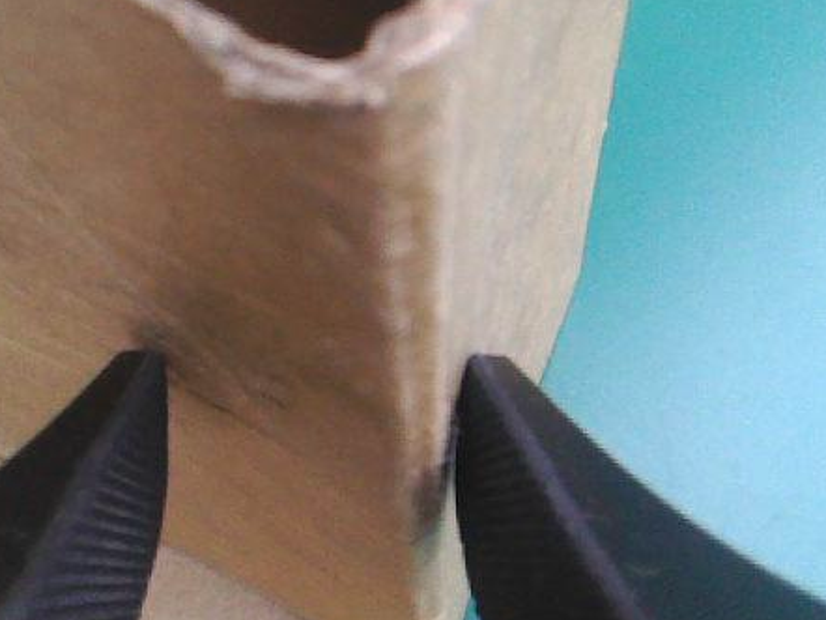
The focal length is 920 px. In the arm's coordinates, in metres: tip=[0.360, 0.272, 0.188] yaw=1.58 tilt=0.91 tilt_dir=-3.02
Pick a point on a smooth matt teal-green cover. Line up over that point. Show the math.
Smooth matt teal-green cover: at (729, 353)
Where the gripper would land: (312, 417)
Offset right in the picture ≈ 0.086 m
Offset up in the picture ≈ 0.043 m
Picture right, in the arm's axes = (cos(yaw), sin(yaw)) = (cos(1.58), sin(1.58)) = (-0.009, 1.000)
Picture up, in the arm's axes = (-sin(yaw), cos(yaw)) = (-1.000, -0.009)
Move = offset right · picture right + offset up · picture up = 0.086 · (-0.009, 1.000) + 0.043 · (-1.000, -0.009) = (-0.044, 0.086) m
New position = tip + move = (0.360, 0.272) + (-0.044, 0.086) = (0.316, 0.358) m
Distance to move = √((-0.044)² + 0.086²) = 0.097 m
Lined up already (within 0.02 m)? 0.097 ≥ 0.02, so no
